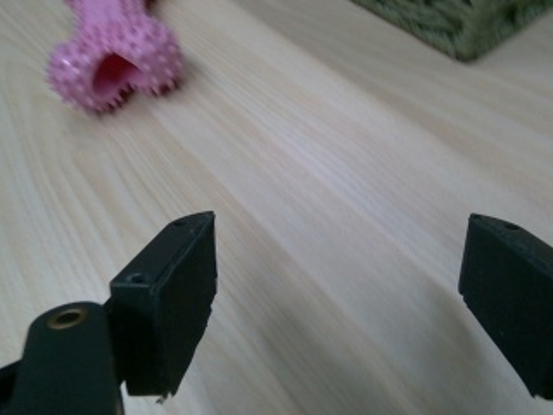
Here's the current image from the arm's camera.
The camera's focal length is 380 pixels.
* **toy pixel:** [114, 59]
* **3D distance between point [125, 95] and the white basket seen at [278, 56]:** No white basket in this image.
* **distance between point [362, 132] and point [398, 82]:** 3.2 centimeters.
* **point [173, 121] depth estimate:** 17.3 centimeters.
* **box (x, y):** Not visible.
